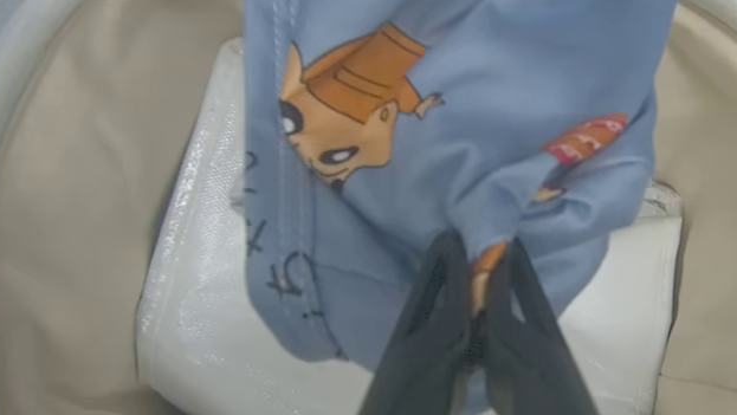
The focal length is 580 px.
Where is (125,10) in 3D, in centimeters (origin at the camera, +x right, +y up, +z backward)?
(-7.8, 6.5, -20.8)

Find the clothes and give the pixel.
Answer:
(453, 8)

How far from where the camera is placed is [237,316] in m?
0.27

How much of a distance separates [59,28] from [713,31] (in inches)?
8.49

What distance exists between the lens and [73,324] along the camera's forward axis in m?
0.23

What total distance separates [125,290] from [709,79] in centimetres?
24.7

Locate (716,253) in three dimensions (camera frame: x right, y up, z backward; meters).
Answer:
(0.158, -0.022, -0.239)

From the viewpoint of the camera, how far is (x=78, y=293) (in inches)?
9.30

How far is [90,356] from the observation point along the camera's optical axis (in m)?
0.24

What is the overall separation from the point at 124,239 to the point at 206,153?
4.6 cm

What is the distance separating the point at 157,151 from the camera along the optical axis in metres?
0.26

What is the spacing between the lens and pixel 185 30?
9.30 inches

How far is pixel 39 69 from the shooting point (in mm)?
197

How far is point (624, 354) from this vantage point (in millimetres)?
280

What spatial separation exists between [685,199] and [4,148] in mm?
267
